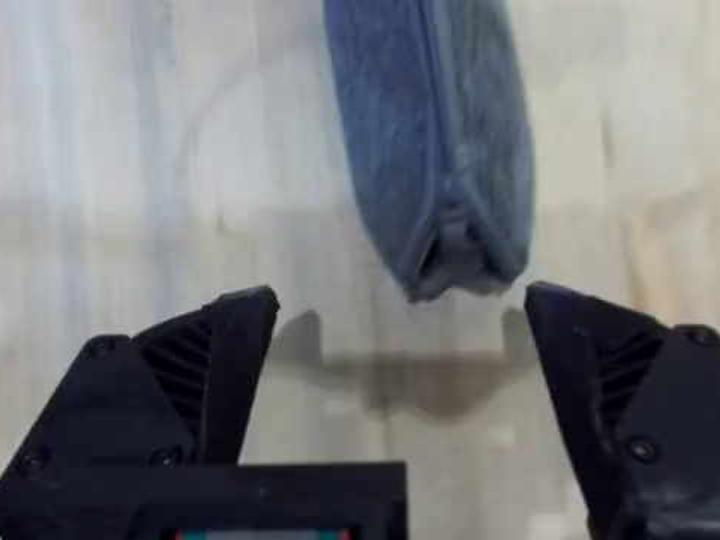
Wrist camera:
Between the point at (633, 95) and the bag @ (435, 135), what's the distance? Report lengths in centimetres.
15 cm
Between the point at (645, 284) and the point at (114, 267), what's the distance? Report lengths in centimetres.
28 cm
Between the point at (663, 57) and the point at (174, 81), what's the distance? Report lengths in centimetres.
26 cm
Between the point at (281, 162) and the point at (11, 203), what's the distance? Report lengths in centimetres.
15 cm
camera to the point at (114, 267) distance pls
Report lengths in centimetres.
30 cm
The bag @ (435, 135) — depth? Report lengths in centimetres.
21 cm
